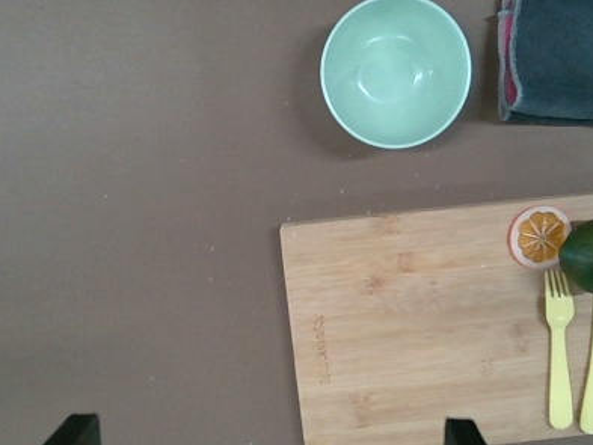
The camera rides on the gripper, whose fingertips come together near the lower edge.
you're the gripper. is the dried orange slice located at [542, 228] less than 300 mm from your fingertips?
no

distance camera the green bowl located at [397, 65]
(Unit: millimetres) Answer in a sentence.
Measured from the camera, the green bowl located at [397, 65] is 498 mm away.

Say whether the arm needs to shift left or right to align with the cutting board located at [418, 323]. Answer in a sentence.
To reach the cutting board located at [418, 323], the hand has to go right.

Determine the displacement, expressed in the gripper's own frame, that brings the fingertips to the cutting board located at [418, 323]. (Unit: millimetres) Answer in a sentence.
The fingertips will meet the cutting board located at [418, 323] after a gripper-frame move of 109 mm to the right, 80 mm down and 369 mm forward.

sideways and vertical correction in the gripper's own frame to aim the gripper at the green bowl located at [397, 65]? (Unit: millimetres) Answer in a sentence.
The in-plane displacement from the gripper axis to the green bowl located at [397, 65] amounts to 84 mm to the right and 151 mm up.

